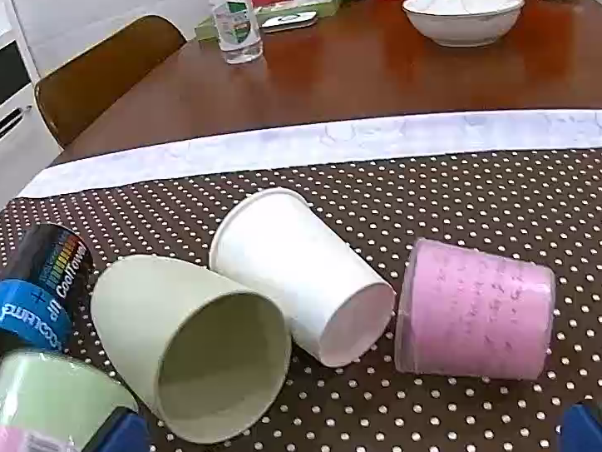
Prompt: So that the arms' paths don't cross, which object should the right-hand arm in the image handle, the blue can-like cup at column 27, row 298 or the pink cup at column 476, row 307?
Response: the pink cup

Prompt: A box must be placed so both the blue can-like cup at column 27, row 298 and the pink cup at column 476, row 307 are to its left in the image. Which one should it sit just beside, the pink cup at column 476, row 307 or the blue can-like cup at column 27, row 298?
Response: the pink cup

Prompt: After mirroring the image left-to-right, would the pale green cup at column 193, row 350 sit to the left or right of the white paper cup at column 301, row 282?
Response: right

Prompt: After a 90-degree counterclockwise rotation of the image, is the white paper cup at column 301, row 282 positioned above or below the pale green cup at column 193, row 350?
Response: above

